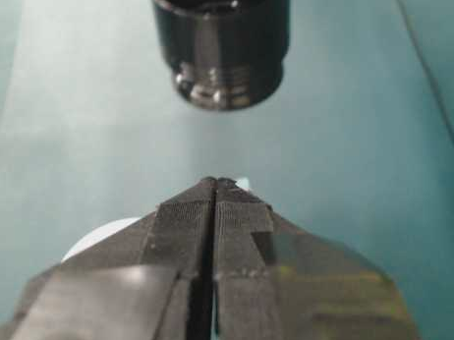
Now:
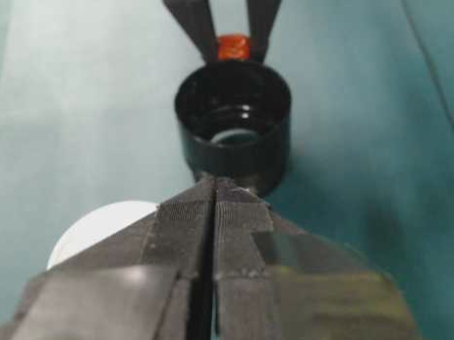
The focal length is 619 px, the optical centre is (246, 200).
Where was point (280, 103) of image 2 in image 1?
moved
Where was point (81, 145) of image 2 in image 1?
[87, 162]
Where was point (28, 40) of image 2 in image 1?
[35, 57]
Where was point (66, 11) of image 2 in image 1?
[73, 28]
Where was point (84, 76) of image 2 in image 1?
[90, 92]
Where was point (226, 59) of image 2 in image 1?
moved
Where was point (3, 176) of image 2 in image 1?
[10, 192]
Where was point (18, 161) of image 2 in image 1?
[24, 177]
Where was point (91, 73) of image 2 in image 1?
[98, 89]
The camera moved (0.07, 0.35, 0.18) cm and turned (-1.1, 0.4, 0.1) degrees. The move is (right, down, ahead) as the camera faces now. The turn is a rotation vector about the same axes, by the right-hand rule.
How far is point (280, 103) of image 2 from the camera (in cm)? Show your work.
Match in image 1: it moved, so can't triangulate
Estimated depth ≈ 38.3 cm
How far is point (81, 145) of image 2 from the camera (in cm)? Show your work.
Match in image 1: (87, 162)
Lens distortion: small
Without the rotation = (87, 162) rotated by (1.1, -0.4, -0.1) degrees = (82, 150)
Shift in y = 150 - 145 = 5 px, too small to triangulate
Estimated depth ≈ 45.4 cm
